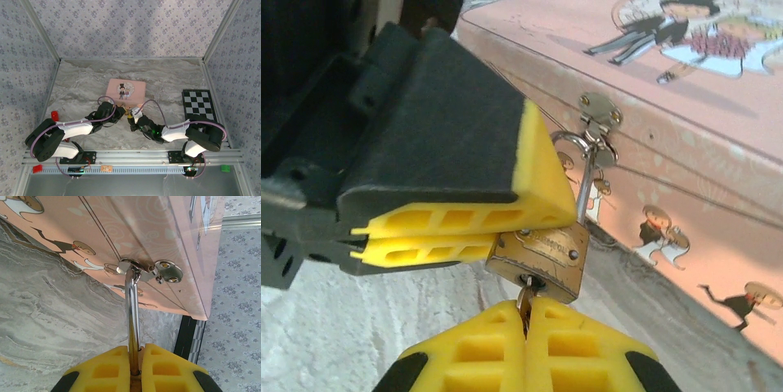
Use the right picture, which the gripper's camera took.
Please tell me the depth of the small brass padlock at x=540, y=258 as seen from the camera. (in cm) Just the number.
9.5
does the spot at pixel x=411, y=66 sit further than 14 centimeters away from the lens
no
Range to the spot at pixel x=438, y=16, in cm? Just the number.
14.0
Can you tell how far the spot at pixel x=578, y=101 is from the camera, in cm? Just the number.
14.6
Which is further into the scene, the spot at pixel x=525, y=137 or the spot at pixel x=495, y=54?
spot at pixel x=495, y=54
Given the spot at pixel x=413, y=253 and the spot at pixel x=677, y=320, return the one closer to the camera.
spot at pixel x=413, y=253
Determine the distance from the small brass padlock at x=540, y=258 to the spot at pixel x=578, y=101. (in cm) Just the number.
8.3
